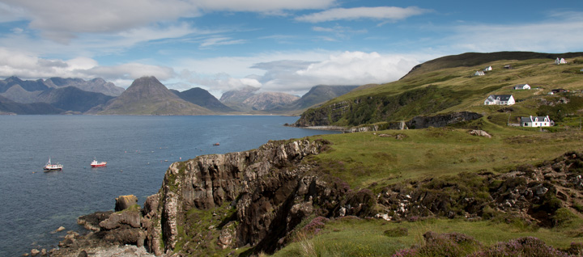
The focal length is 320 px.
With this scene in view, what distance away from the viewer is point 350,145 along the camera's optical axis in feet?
182

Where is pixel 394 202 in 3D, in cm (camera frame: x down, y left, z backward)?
(699, -974, -2977)

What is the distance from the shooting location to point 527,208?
23.3 meters

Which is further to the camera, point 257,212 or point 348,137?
point 348,137

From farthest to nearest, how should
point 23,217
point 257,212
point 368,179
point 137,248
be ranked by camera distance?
1. point 23,217
2. point 137,248
3. point 257,212
4. point 368,179

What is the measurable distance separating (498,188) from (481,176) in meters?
3.11

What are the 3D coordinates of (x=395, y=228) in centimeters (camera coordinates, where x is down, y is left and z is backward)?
(725, -754, -2286)

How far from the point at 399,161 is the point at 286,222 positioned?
18.7m

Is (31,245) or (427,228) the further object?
(31,245)

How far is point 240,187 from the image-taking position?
61281 mm

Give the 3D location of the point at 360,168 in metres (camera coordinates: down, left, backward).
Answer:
(5.32, -9.19, -41.88)

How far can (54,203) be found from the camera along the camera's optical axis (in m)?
76.8

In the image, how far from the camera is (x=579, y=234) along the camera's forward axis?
1711 cm

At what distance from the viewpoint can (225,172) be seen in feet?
204

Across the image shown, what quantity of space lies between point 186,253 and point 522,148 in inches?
2010

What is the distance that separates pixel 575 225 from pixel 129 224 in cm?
6529

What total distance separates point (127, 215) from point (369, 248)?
188ft

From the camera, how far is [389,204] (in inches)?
1171

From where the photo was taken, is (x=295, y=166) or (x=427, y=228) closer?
(x=427, y=228)

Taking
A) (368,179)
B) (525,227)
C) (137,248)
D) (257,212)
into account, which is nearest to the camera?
(525,227)

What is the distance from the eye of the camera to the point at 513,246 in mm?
14305

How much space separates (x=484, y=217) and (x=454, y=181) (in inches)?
241

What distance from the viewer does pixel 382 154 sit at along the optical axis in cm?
4694
